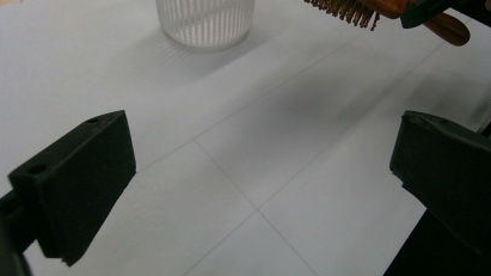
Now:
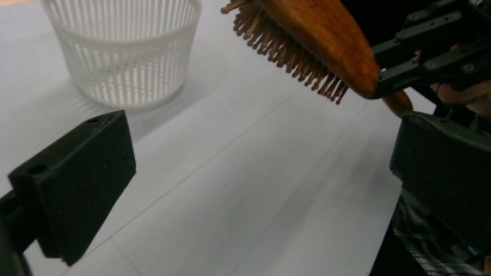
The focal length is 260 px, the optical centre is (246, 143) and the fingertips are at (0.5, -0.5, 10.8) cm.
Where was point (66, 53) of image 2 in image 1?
[158, 5]
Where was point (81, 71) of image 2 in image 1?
[168, 20]
